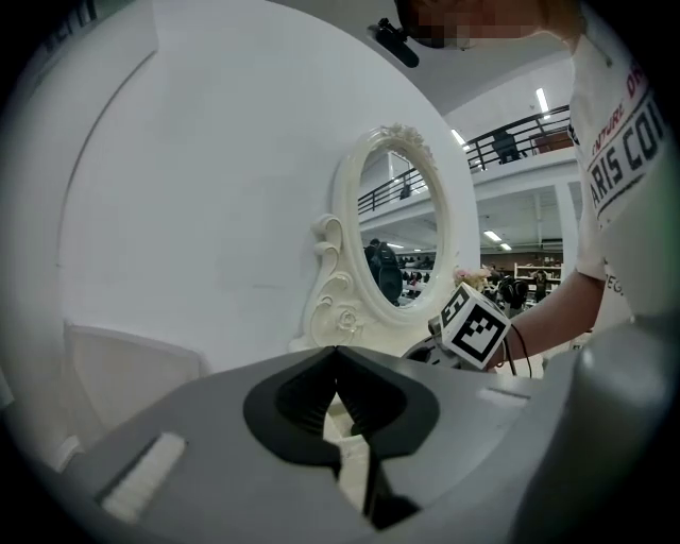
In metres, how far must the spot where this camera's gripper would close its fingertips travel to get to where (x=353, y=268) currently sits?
0.265

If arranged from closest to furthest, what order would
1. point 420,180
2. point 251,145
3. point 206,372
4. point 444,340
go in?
point 444,340, point 206,372, point 251,145, point 420,180

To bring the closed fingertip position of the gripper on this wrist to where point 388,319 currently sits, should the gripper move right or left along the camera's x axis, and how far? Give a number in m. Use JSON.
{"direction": "right", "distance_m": 0.134}

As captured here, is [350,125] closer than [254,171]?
No

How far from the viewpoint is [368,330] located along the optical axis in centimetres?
40.6

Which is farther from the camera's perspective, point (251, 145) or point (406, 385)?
point (251, 145)

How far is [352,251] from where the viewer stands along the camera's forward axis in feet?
1.190

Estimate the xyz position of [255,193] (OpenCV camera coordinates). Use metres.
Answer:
(-0.181, -0.166, 0.316)

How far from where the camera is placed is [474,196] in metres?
0.878

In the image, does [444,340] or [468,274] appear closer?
[444,340]

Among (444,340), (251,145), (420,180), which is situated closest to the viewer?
(444,340)

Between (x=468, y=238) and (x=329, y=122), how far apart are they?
33.90 inches

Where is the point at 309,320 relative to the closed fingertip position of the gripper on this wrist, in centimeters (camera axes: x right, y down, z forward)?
(-6.7, 5.8, 22.2)

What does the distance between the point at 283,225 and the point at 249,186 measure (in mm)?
119

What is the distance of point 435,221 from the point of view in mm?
623

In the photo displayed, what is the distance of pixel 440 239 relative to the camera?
61.2cm

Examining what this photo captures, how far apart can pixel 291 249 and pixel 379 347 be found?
0.362 meters

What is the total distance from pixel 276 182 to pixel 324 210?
0.438ft

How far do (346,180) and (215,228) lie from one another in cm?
31.6

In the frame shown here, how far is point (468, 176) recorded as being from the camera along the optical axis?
0.847 meters

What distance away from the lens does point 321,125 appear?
1.228 ft

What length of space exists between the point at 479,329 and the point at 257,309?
38.0 cm

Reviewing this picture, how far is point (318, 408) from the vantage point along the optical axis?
7.9cm

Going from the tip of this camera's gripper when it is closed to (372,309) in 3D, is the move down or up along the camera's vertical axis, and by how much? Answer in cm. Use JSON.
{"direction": "down", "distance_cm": 5.3}

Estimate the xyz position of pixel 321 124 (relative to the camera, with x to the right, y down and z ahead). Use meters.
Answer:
(-0.046, -0.421, 0.374)

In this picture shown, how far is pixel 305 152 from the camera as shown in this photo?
0.359 meters

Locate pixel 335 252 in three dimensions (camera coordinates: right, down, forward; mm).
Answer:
(-4, -36, 351)
